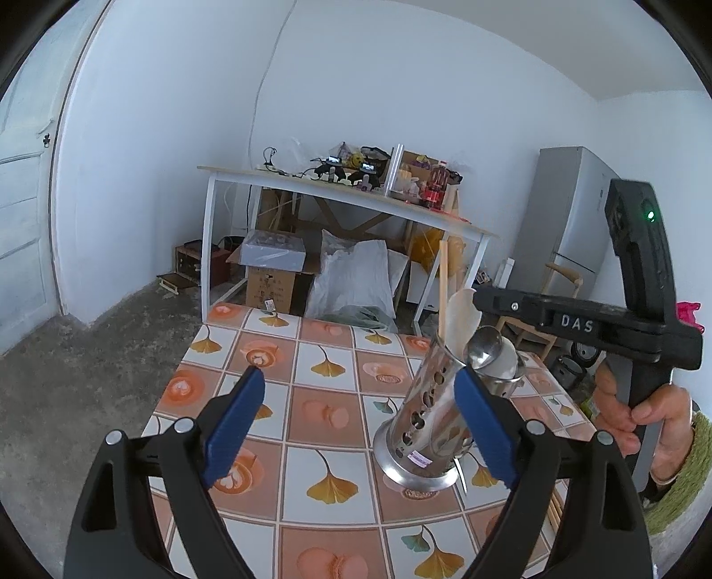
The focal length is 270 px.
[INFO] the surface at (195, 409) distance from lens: 26.6 centimetres.
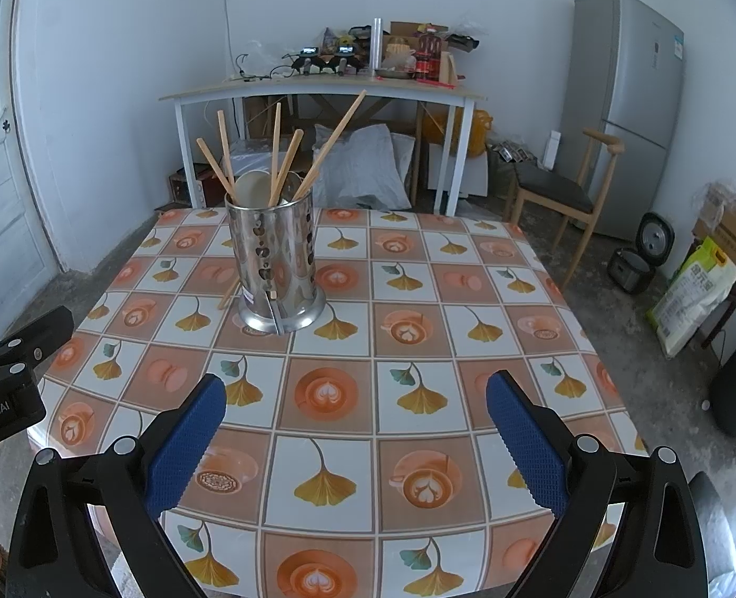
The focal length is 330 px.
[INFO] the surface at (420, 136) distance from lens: 167.4 centimetres.
